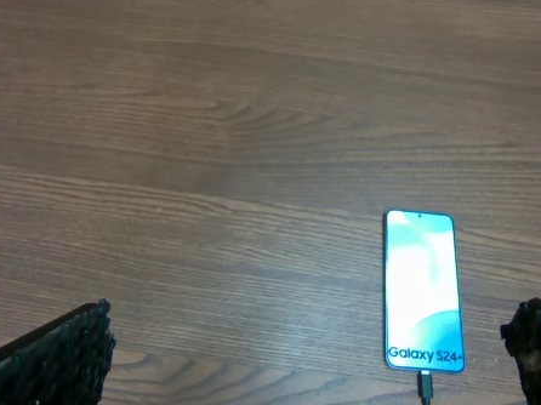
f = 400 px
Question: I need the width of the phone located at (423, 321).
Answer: It measures about 7.6 centimetres.

